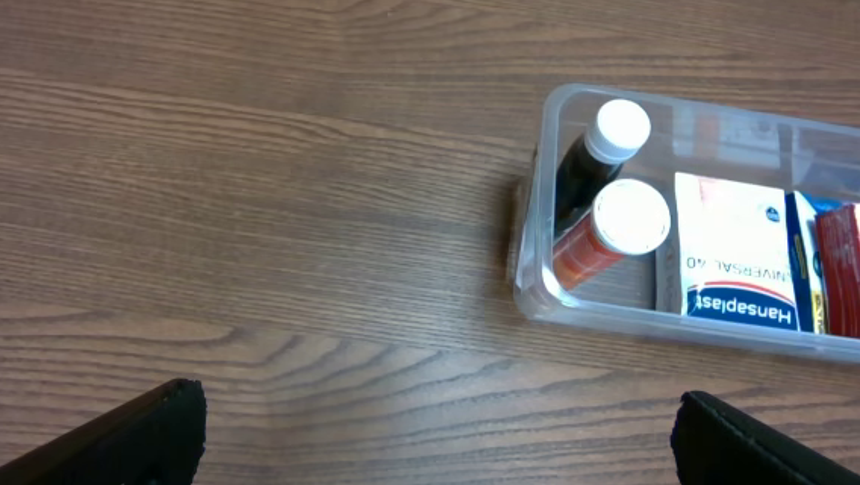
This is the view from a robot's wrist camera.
Looking down the gripper's axis, the fingertips are behind the bottle at [612, 140] by 18.0 cm.
The gripper-frame vertical offset from the gripper line to the bottle at [612, 140] comes out to 0.4 cm up.
The distance from the fingertips to the container at [838, 162] is 34.4 cm.
I need to move sideways to line up with the bottle at [612, 140], and the move is 9.1 cm to the right.
